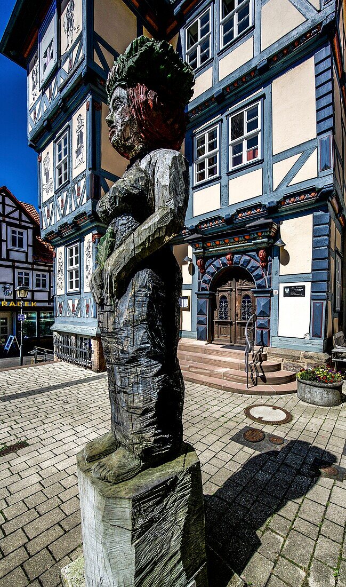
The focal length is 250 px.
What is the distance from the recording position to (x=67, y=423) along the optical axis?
4281 mm

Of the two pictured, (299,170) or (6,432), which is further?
(299,170)

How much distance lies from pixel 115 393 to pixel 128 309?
508mm

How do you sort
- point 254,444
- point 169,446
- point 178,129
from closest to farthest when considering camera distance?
point 169,446 < point 178,129 < point 254,444

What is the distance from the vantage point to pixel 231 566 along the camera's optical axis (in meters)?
1.86

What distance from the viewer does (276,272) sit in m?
7.12

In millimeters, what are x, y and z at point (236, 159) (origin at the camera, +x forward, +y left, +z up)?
(8492, -2121, 4464)

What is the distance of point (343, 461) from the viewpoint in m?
3.13

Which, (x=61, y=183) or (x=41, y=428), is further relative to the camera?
(x=61, y=183)

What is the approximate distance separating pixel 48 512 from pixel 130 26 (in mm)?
13586

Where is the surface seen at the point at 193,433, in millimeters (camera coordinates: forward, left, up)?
(3869, -309, -2123)

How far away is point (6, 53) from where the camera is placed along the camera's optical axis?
38.0ft

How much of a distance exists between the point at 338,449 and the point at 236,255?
5707mm

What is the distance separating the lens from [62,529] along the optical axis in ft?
7.32

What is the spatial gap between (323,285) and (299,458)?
14.2ft

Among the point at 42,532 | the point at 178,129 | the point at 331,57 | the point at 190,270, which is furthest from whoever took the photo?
the point at 190,270

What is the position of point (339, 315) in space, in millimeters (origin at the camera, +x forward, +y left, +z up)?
(9445, -6184, -803)

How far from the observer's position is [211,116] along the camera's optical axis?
8.66 m

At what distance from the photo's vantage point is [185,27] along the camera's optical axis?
9.60 metres

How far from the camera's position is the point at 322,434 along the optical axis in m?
3.85

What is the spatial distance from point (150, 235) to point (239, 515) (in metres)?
2.63

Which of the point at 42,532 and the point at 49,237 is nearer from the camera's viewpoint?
the point at 42,532

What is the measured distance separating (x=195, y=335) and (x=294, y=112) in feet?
23.7
